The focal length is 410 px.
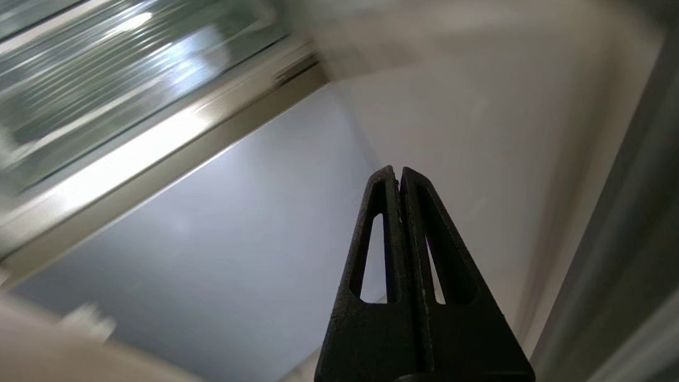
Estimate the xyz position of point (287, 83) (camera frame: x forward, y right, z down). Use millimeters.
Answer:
(685, -85, -178)

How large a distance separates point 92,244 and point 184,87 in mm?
262

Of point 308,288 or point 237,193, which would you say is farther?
point 308,288

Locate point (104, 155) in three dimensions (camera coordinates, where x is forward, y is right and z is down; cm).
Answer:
(60.6, -33.8, -5.1)

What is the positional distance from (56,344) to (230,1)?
67.7 centimetres

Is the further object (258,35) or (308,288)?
(308,288)

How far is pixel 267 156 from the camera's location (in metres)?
0.680

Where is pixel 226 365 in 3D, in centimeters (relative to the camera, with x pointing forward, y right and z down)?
(92.9, -25.4, 39.3)

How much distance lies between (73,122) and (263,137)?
255 millimetres

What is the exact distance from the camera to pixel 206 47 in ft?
1.990

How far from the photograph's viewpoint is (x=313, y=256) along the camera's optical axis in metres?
0.889

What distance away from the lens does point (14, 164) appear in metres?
0.568

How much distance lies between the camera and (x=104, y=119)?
59.4cm

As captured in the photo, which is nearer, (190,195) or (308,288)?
(190,195)

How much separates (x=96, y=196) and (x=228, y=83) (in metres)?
0.257

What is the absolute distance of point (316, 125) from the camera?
0.701m

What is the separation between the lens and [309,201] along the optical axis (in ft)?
2.603

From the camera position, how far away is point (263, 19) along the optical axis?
617mm

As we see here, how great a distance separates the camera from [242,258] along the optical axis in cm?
77.7

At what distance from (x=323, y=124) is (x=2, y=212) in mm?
472

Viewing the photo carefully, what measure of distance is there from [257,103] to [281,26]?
12.6 cm
